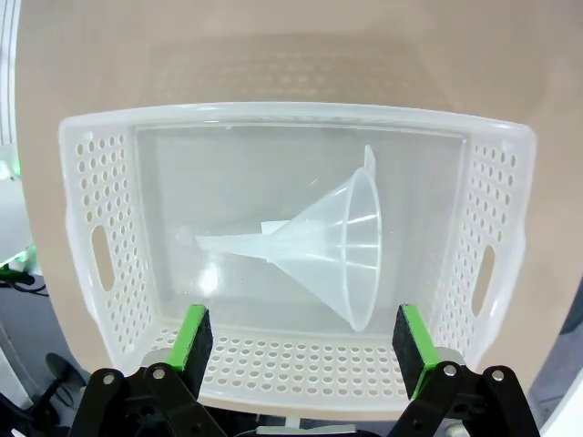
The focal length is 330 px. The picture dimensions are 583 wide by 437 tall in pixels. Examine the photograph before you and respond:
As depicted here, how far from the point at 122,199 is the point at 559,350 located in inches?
83.88

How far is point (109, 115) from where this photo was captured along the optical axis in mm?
166

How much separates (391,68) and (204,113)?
134 mm

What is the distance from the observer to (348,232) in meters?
0.252

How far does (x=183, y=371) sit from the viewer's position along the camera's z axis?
102 millimetres

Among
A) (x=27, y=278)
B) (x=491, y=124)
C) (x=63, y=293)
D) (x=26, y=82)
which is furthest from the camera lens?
(x=27, y=278)

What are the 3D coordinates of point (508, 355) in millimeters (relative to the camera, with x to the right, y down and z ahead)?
(230, 141, 280)

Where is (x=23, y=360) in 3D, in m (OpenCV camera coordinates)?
(-2.015, 1.013, 1.691)

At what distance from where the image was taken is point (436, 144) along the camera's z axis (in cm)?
22.2

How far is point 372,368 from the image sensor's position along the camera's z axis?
255 millimetres

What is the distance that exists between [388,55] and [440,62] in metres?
0.039

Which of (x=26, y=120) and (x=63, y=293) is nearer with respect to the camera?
(x=26, y=120)

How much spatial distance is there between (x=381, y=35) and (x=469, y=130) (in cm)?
10.0

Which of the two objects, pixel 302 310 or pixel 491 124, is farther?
pixel 302 310

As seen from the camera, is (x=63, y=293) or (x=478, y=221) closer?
(x=478, y=221)

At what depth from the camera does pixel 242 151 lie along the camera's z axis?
0.238 metres

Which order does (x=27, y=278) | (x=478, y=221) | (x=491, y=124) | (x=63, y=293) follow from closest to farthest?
(x=491, y=124) < (x=478, y=221) < (x=63, y=293) < (x=27, y=278)

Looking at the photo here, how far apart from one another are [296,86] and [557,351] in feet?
6.770

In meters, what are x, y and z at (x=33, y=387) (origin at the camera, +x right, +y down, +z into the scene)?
(-2.121, 1.329, 1.820)

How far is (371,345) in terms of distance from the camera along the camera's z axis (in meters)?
0.281

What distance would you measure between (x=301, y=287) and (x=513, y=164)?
186 mm

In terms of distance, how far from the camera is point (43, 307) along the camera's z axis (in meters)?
1.449

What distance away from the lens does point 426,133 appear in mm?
220
